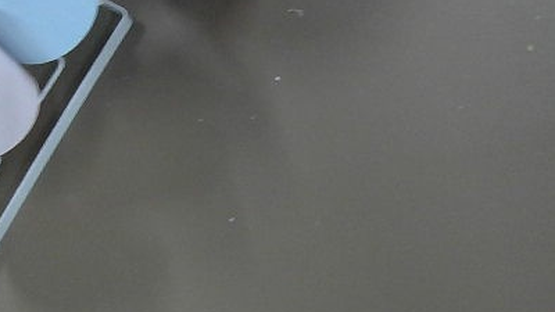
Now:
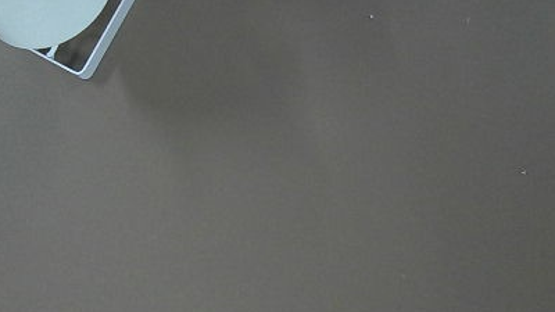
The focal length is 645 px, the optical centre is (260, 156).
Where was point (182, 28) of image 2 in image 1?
[62, 230]
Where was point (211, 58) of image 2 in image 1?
[86, 258]
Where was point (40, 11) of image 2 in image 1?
out of view
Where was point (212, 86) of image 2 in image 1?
[87, 284]
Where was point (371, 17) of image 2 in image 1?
[229, 220]
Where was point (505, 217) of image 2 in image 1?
out of view
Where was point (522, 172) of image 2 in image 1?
out of view
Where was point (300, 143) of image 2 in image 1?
out of view
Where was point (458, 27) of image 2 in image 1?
[305, 229]
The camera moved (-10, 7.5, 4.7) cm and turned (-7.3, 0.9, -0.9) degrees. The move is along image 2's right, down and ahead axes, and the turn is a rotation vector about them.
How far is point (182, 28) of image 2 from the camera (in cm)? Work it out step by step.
Match in image 1: (62, 230)
Lens distortion: small
Without the rotation = (62, 230) rotated by (7.3, -0.9, 0.9) degrees = (52, 144)
Parallax in x = 52 - 182 = -130 px
Pixels from centre = 52 - 260 = -208 px
Depth = (focal length * move right - pixels from centre * move ahead) / parallax = (645 * (-10) - (-208) * 4.7) / (-130) = (-6450 - (-977.6)) / (-130) = -5472.4 / (-130) = 42.1 cm
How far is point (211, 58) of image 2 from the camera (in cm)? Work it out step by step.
Match in image 1: (86, 258)
Lens distortion: small
Without the rotation = (86, 258) rotated by (7.3, -0.9, 0.9) degrees = (76, 172)
Parallax in x = 76 - 211 = -135 px
Pixels from centre = 76 - 260 = -184 px
Depth = (focal length * move right - pixels from centre * move ahead) / parallax = (645 * (-10) - (-184) * 4.7) / (-135) = (-6450 - (-864.8)) / (-135) = -5585.2 / (-135) = 41.4 cm
